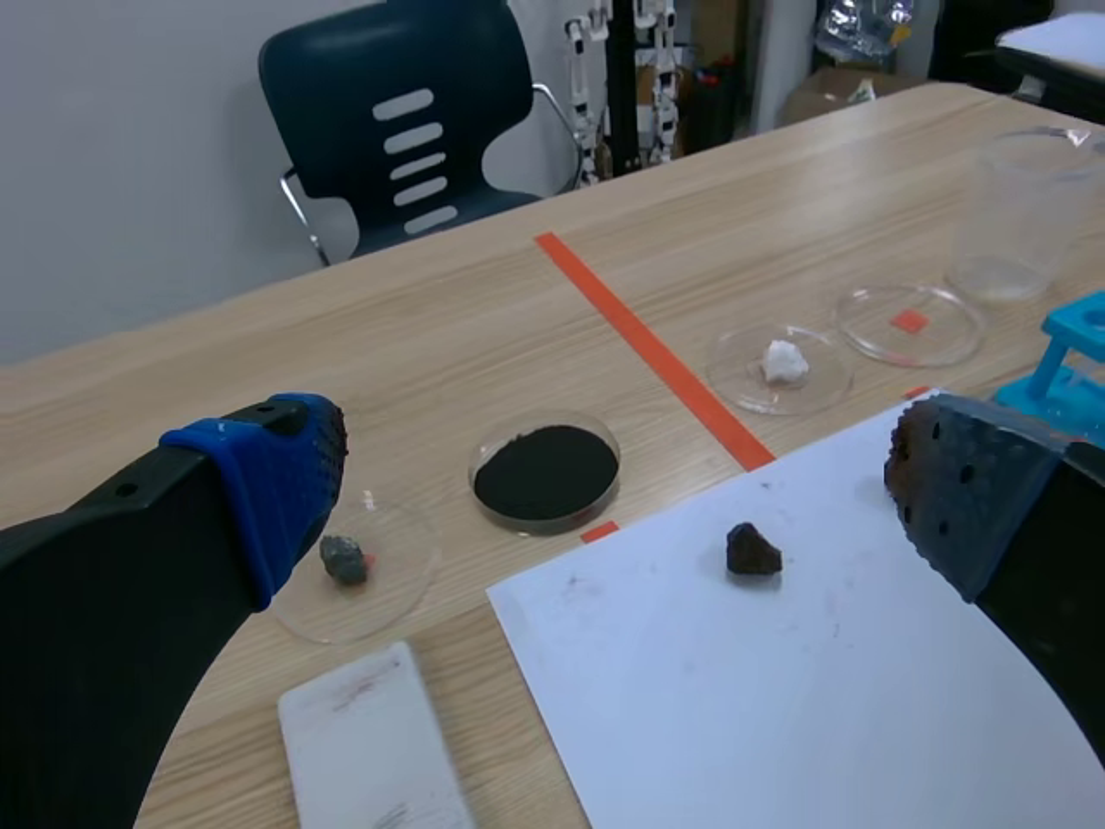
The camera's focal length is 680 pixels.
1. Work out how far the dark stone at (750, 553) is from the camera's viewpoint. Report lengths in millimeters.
Approximately 321 mm
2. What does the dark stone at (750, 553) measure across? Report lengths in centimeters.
Approximately 2.3 cm
